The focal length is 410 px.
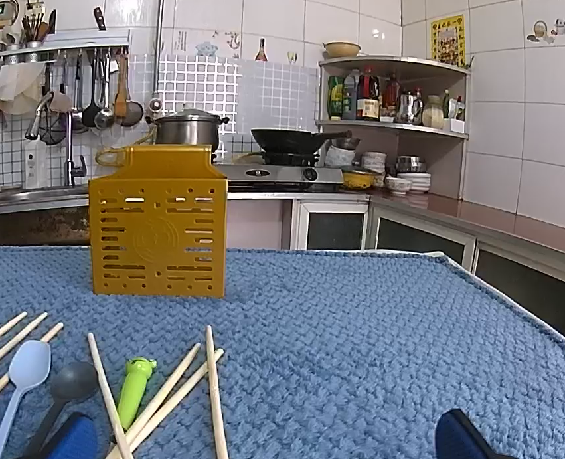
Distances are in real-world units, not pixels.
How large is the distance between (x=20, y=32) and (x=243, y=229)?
1.37 meters

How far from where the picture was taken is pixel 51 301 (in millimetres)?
389

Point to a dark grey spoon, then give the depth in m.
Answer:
(71, 387), 0.237 m

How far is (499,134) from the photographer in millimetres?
1612

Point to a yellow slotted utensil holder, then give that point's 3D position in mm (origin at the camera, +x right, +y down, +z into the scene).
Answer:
[158, 236], at (-132, 5, 425)

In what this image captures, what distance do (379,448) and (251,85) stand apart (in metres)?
1.91

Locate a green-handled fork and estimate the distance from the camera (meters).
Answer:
[133, 394], 0.243 meters

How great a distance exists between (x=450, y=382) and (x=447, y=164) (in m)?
1.81

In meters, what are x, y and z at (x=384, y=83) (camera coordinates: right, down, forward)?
(0.525, -0.766, 1.982)

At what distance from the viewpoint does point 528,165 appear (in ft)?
4.87

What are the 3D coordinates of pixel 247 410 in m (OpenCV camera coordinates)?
(-0.023, 0.119, 0.250)

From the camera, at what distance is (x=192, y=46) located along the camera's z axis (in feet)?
5.81

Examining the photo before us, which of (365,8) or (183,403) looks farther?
(365,8)

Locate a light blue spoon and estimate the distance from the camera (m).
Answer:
(16, 394), 0.224 m

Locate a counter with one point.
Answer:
[561, 241]

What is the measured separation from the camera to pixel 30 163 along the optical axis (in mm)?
1528

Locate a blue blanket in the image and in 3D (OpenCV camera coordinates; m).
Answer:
[362, 387], at (0.061, 0.116, 0.285)

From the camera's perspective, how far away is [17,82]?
1.35m

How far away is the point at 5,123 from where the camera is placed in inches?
59.06

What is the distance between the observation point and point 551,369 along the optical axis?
0.31 metres

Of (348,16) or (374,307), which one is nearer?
(374,307)

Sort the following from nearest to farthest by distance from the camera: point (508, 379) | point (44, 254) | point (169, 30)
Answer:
1. point (508, 379)
2. point (44, 254)
3. point (169, 30)

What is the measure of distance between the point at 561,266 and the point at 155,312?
912mm
